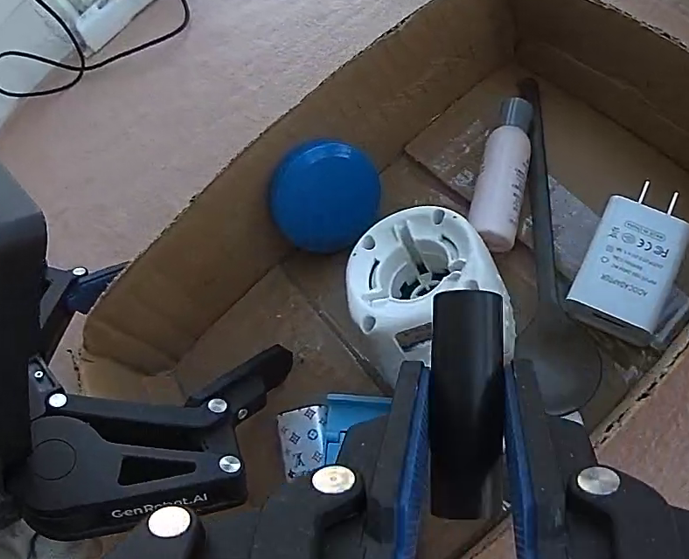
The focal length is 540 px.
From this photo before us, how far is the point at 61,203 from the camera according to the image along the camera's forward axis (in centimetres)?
37.4

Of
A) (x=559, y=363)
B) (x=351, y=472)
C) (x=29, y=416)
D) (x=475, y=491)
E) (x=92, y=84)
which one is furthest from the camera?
(x=92, y=84)

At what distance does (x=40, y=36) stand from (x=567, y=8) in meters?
0.483

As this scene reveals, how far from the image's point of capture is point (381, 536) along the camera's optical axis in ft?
0.236

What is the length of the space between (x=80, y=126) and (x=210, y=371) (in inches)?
10.91

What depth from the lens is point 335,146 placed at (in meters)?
0.228

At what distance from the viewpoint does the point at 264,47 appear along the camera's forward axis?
353mm

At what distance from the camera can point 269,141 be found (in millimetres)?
224

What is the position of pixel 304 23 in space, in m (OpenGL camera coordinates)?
(-0.034, 0.177, -0.349)

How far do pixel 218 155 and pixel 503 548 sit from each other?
0.265 metres

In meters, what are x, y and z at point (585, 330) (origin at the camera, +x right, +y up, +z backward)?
(0.093, -0.021, -0.196)

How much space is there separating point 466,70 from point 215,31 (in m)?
0.231

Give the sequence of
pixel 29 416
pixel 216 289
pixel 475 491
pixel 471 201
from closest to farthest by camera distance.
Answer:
1. pixel 475 491
2. pixel 29 416
3. pixel 471 201
4. pixel 216 289

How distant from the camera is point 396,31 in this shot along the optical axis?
0.721 ft

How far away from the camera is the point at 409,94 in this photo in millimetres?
246

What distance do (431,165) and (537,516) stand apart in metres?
0.203

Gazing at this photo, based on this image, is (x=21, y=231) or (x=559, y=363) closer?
(x=21, y=231)

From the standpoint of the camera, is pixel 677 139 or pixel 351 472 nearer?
pixel 351 472

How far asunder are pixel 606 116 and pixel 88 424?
258 mm

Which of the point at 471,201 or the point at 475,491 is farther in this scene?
the point at 471,201

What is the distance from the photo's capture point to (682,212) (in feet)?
0.650

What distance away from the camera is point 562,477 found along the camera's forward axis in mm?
78

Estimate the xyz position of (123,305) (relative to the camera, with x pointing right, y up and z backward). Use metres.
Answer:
(-0.100, -0.013, -0.230)
